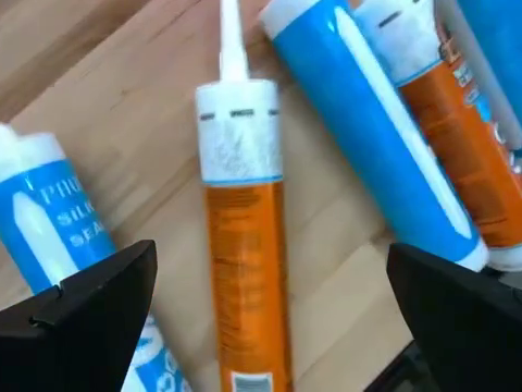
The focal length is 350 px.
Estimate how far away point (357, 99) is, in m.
0.216
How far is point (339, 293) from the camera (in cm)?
27.4
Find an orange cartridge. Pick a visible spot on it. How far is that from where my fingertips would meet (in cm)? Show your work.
Where the fingertips would meet: pixel (280, 260), depth: about 11.0 cm
Orange cartridge: pixel (245, 245), depth: about 20.7 cm
Ahead = object depth - fingertip depth = 20.7 - 11.0 = 9.7 cm
Right of the fingertips: about -1.2 cm
Down from the fingertips: about 0.8 cm
Straight-line distance = sqrt(ahead^2 + right^2 + down^2) = sqrt(9.7^2 + (-1.2)^2 + 0.8^2) = 9.8 cm
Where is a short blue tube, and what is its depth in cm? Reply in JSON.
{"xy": [61, 218], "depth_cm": 18.6}
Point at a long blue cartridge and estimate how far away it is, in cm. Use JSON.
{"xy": [370, 120], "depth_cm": 21.7}
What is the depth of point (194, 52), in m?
0.230
